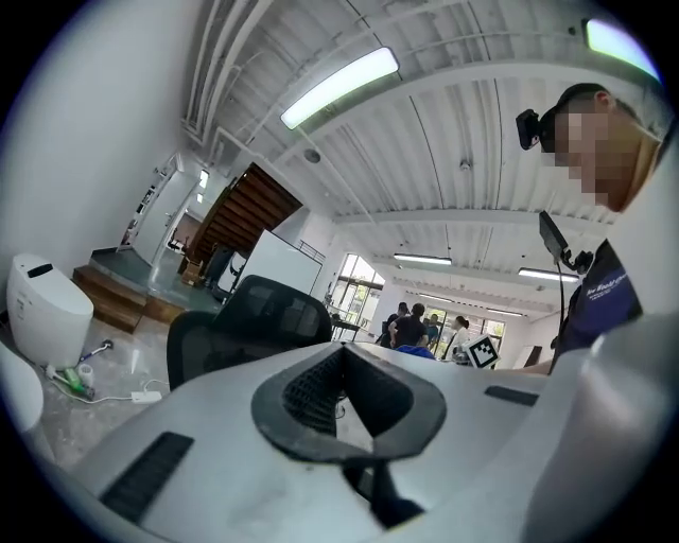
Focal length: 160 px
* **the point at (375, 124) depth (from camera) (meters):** 1.34
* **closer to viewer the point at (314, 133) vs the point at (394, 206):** point at (314, 133)
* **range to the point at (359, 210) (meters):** 2.96
